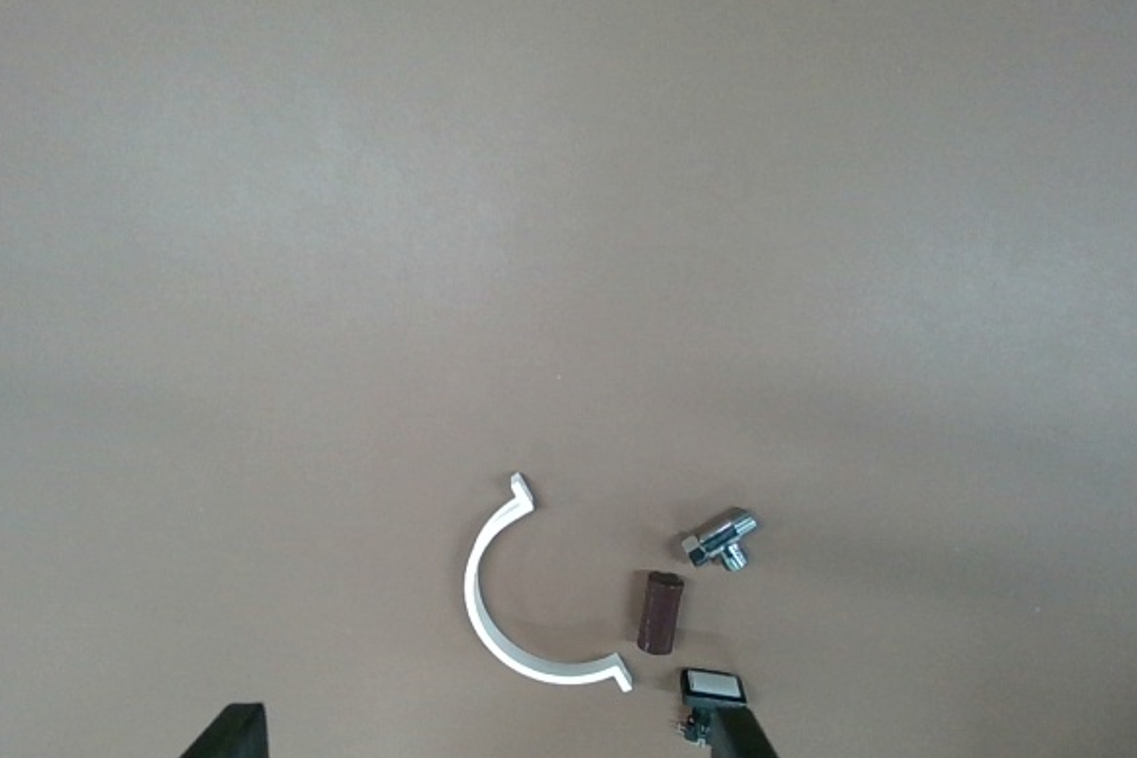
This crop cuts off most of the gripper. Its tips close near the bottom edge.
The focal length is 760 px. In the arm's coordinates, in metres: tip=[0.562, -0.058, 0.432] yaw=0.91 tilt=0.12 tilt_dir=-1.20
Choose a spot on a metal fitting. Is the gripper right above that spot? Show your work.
Metal fitting: pixel (714, 543)
Where the gripper would land: (558, 437)
Offset right in the picture ≈ 0.121 m
Offset up in the picture ≈ -0.082 m
Picture right, in the arm's axes = (cos(yaw), sin(yaw)) = (cos(0.91), sin(0.91)) = (0.614, 0.790)
Picture up, in the arm's axes = (-sin(yaw), cos(yaw)) = (-0.790, 0.614)
Move = offset right × picture right + offset up × picture up = 0.121 × (0.614, 0.790) + (-0.082) × (-0.790, 0.614) = (0.139, 0.045) m
Goal = tip + move = (0.562, -0.058) + (0.139, 0.045) = (0.701, -0.013) m
Length of the move = √(0.139² + 0.045²) = 0.146 m
Lined up (within 0.02 m)? 0.146 ≥ 0.02, so no
